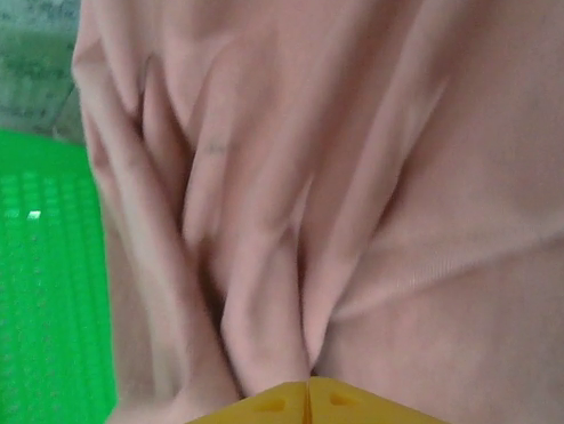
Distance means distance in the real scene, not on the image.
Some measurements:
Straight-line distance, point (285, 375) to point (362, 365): 2.8 cm.
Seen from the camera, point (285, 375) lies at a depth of 14.8 cm.
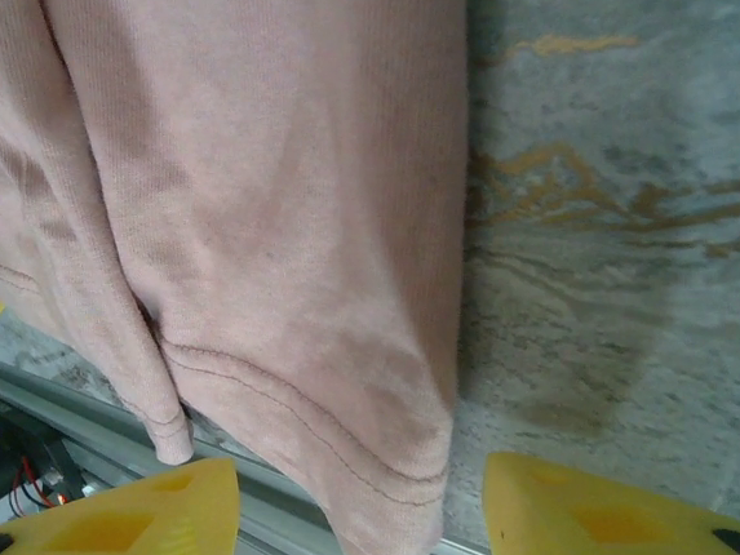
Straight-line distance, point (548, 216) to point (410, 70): 2.8 cm.
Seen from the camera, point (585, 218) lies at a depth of 7.0 cm.
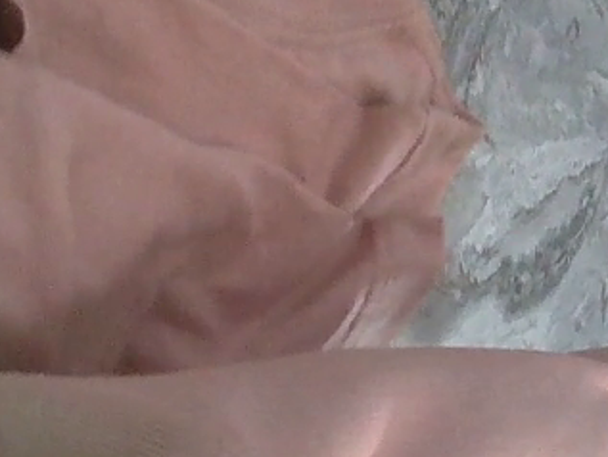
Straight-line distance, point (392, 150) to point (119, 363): 13.7 cm.
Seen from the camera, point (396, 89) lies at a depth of 28.7 cm.
